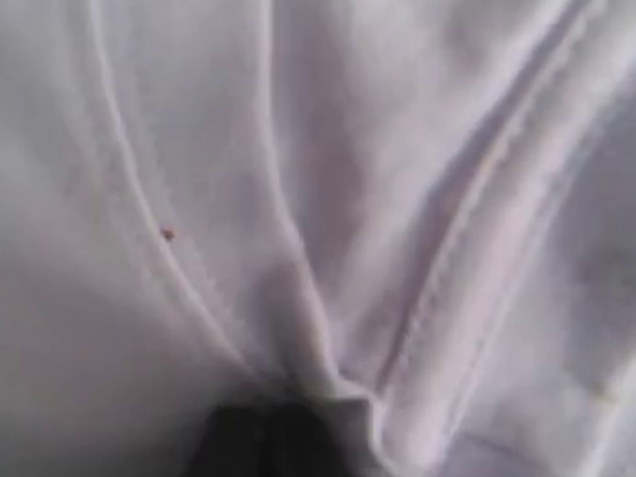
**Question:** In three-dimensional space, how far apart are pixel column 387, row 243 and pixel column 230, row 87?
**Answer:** Straight-line distance, pixel column 387, row 243 to pixel column 230, row 87: 1.1 in.

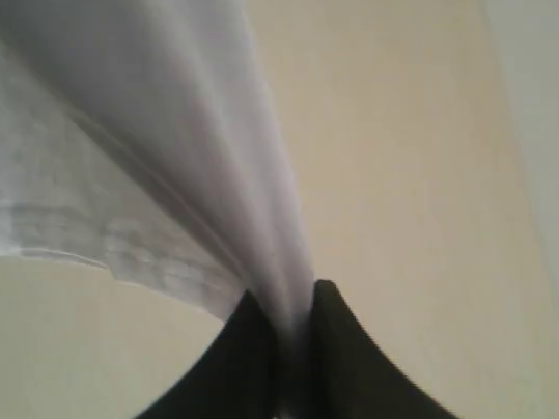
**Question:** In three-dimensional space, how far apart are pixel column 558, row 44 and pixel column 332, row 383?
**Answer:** Straight-line distance, pixel column 558, row 44 to pixel column 332, row 383: 14.3 in.

